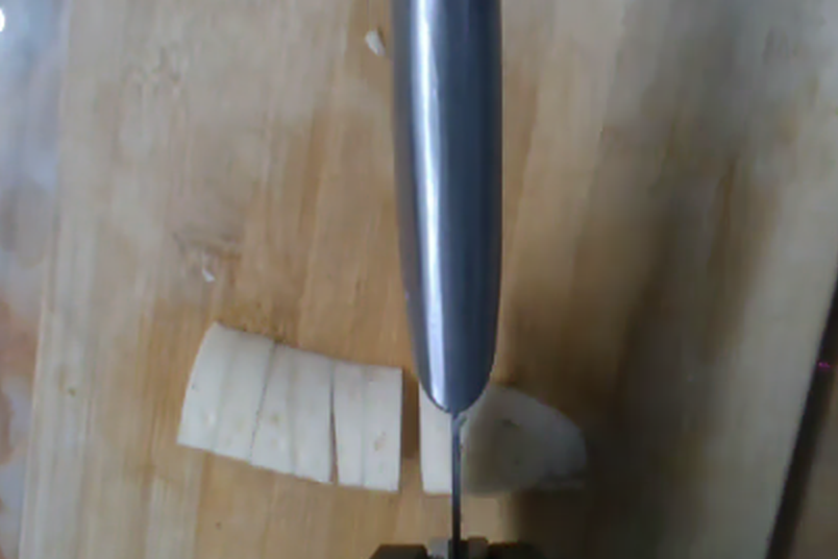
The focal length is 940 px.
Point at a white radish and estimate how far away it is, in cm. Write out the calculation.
Position in the image: (374, 426)
Opposite edges: (367, 366), (367, 489)
Size in the image = 489 − 366 = 123 px
Physical size ≈ 3.6 cm
Distance = focal length × physical size ÷ size in the image = 940 × 3.6 ÷ 123 = 27.5 cm
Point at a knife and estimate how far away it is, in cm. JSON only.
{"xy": [447, 161], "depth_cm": 14.3}
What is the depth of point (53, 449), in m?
0.30
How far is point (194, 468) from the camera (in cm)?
29.8
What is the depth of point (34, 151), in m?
0.29
